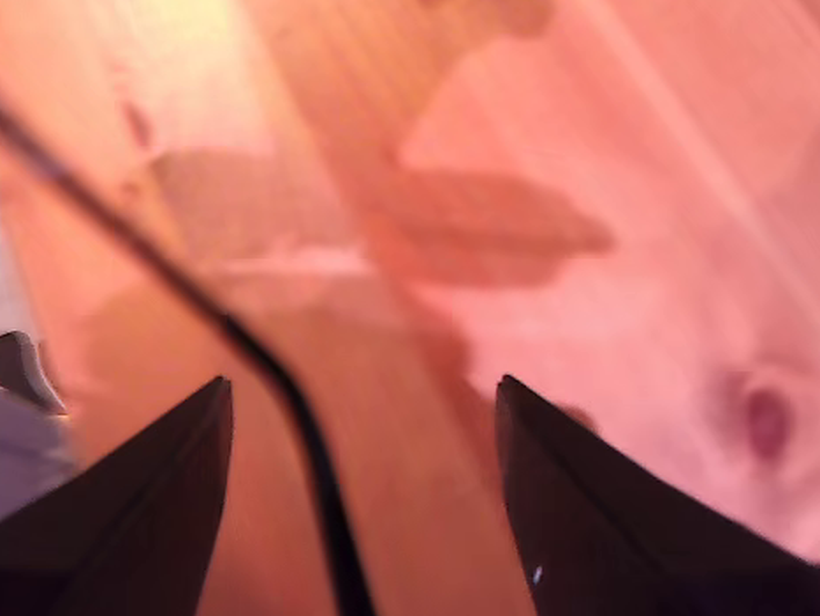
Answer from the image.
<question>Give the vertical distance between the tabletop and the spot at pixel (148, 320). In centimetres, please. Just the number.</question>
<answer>0.0</answer>
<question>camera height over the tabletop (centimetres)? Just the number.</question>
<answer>20.0</answer>
